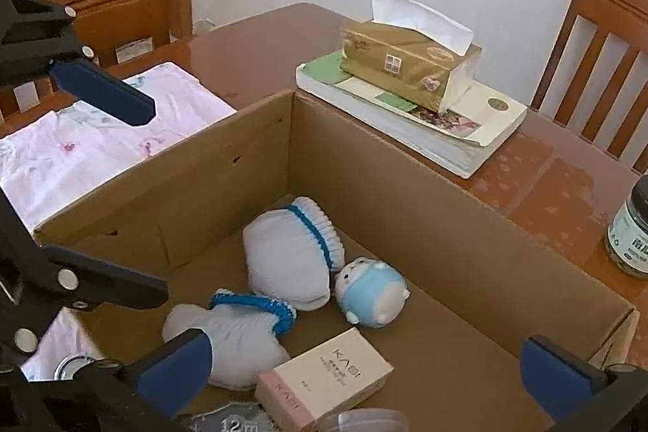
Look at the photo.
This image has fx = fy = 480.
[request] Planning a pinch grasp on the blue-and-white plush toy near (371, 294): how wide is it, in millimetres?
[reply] 45 mm
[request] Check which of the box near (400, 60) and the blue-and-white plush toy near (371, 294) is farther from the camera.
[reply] the box
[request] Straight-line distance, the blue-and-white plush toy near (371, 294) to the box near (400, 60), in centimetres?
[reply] 28 cm
